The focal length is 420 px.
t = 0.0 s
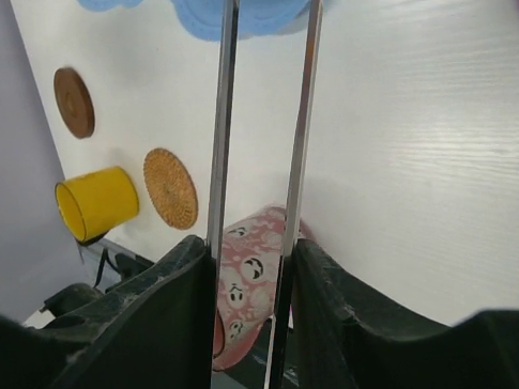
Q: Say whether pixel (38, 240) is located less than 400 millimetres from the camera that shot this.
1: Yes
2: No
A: 2
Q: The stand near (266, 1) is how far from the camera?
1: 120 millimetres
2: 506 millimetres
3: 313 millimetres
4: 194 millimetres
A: 3
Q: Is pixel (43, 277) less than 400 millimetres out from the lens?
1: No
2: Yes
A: 1
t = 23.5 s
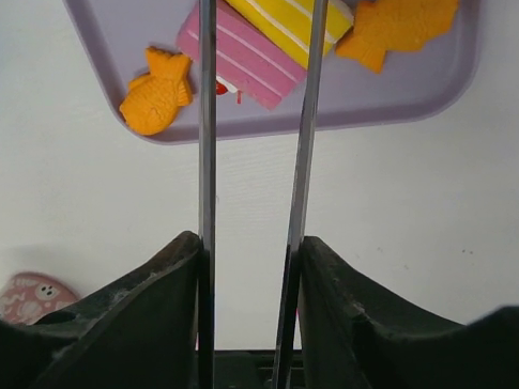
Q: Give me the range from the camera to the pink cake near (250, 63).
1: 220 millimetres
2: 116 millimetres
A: 1
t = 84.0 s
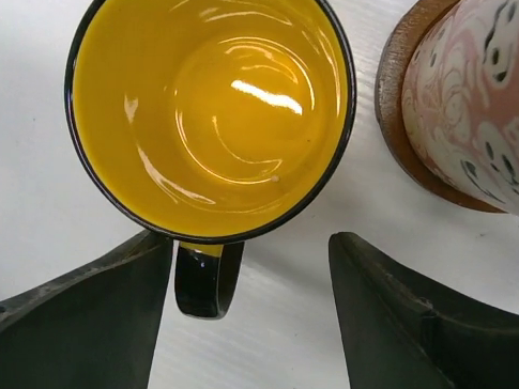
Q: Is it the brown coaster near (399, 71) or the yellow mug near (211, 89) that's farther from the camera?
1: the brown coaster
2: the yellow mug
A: 1
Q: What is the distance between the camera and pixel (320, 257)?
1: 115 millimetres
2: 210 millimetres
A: 2
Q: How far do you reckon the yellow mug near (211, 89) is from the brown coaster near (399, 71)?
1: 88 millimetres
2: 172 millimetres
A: 1
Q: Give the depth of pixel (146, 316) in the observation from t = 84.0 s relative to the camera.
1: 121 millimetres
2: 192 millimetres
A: 1
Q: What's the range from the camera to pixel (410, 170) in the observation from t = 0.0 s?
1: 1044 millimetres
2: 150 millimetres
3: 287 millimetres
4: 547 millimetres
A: 3
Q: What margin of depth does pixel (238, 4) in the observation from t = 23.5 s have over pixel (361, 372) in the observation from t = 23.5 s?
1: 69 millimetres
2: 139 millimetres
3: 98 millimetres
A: 2
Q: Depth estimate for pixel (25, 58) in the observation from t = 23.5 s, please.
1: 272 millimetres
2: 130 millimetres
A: 1
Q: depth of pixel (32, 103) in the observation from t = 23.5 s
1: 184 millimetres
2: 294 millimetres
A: 2
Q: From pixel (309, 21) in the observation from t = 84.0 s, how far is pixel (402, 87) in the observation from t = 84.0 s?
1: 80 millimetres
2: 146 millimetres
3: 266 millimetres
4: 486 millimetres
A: 1
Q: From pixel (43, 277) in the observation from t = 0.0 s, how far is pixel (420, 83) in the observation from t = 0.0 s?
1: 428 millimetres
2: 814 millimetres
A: 2
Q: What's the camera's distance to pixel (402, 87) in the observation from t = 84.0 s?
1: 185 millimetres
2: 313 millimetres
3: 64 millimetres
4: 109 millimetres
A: 1
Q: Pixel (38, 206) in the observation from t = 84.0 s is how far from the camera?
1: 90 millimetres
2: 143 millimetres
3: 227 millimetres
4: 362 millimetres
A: 3
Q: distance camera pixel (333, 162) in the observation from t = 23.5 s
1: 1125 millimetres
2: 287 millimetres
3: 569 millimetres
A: 2
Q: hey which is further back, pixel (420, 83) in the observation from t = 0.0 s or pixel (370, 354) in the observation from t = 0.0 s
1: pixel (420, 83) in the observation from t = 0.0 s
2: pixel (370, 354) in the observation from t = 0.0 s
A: 1
